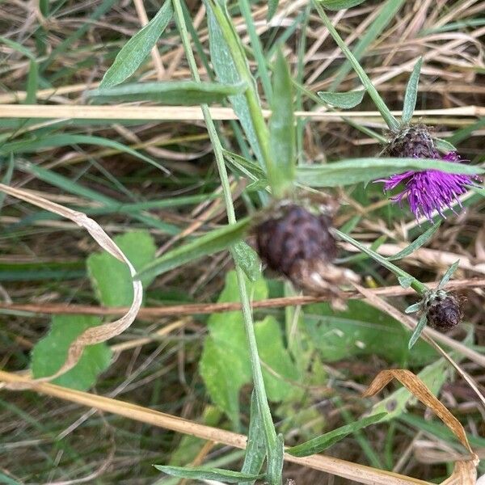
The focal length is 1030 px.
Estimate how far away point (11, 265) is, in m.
0.420
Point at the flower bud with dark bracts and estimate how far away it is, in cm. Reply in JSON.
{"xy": [303, 245], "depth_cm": 22.5}
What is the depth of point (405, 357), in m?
0.446
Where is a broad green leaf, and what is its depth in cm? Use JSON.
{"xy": [71, 140], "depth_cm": 37.2}
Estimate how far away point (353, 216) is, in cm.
44.1
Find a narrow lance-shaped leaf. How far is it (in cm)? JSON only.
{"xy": [171, 92], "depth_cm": 23.9}
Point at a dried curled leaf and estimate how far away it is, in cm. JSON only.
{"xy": [421, 397], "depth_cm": 31.9}
